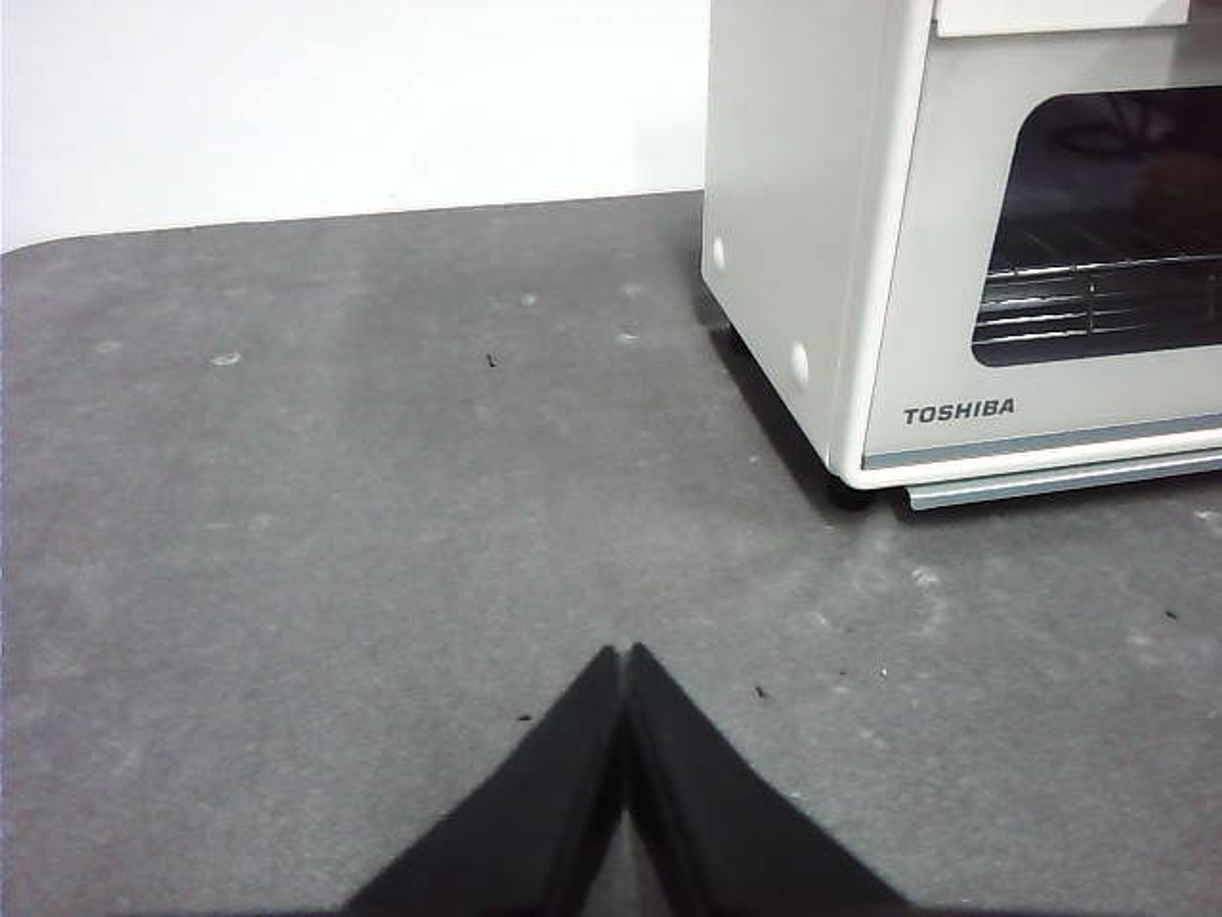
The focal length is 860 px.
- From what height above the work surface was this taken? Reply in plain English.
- The lens's height over the work surface is 21.3 cm.
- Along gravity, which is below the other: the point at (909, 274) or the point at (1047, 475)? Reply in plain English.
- Of the point at (909, 274) and the point at (1047, 475), the point at (1047, 475) is lower.
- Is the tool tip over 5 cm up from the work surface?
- Yes
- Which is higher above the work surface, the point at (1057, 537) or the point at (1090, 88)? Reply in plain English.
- Of the point at (1057, 537) and the point at (1090, 88), the point at (1090, 88) is higher.
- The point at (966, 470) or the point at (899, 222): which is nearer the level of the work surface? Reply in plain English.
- Of the point at (966, 470) and the point at (899, 222), the point at (966, 470) is lower.
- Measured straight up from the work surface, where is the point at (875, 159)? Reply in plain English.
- The point at (875, 159) is 14.5 cm above the work surface.
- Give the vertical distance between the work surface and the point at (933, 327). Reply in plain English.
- Relative to the work surface, the height of the point at (933, 327) is 9.0 cm.
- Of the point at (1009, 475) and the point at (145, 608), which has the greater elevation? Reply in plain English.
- Of the point at (1009, 475) and the point at (145, 608), the point at (1009, 475) is higher.
